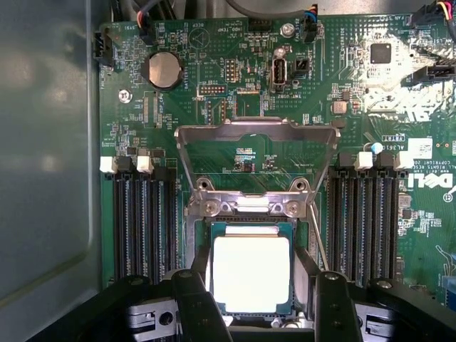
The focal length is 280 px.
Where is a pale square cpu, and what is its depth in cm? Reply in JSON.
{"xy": [252, 281], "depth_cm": 14.3}
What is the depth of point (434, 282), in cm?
15.8
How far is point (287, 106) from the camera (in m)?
0.16
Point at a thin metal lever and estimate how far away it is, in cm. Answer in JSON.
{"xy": [320, 243], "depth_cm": 15.3}
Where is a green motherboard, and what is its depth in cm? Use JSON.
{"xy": [214, 43], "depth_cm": 16.0}
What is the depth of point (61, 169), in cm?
13.8
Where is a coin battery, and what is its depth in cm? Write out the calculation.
Location: (162, 70)
Edges: (140, 70), (182, 70)
Size in the image = 182 - 140 = 42 px
Physical size: about 2.4 cm
Distance from the camera = focal length * physical size / size in the image = 280 * 2.4 / 42 = 16.0 cm
